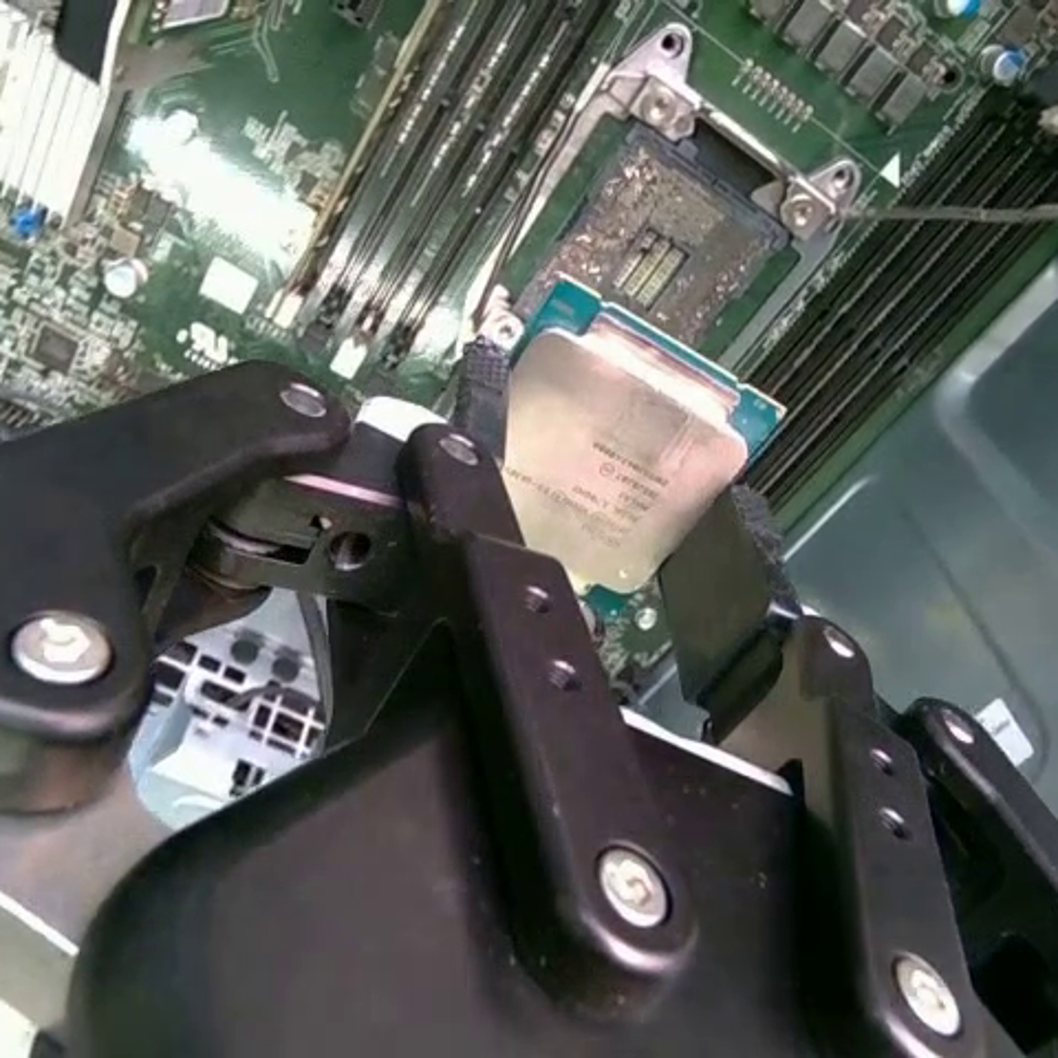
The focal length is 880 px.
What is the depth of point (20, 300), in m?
0.25
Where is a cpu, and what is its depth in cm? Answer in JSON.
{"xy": [627, 441], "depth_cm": 14.6}
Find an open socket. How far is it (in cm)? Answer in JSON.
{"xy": [682, 232], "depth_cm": 23.2}
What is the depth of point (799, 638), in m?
0.12
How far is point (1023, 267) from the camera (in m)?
0.24
